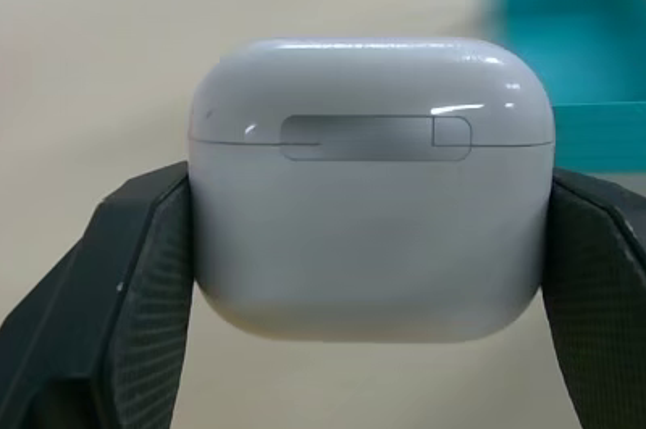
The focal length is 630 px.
### Give a pixel on a white case, and its distance along the optical axis in cm. It may not be in the frame, in which case answer "missing".
column 372, row 187, 8.7 centimetres

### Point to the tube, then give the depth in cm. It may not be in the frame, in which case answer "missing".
missing

